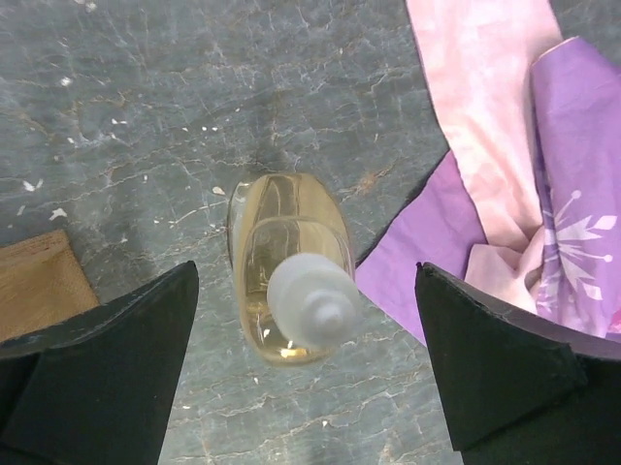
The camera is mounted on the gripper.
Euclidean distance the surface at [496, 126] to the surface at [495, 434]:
30 centimetres.
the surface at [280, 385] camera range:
32 centimetres.
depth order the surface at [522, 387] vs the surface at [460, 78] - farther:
The surface at [460, 78].
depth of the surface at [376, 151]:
31 centimetres.
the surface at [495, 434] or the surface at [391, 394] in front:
The surface at [495, 434].
